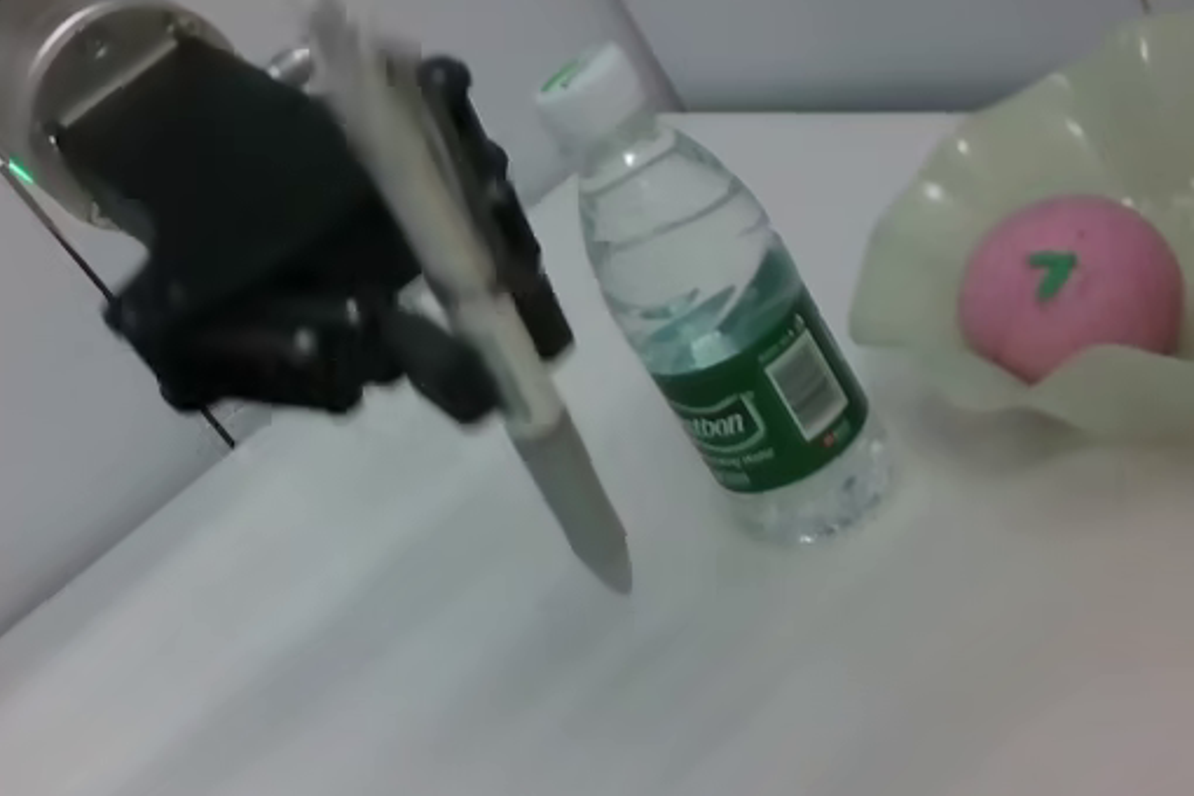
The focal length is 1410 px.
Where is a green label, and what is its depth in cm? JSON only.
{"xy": [780, 410], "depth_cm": 45.8}
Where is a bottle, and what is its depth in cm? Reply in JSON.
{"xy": [708, 296], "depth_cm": 44.0}
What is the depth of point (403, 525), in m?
0.672
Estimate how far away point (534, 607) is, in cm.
55.5
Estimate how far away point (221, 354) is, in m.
0.344
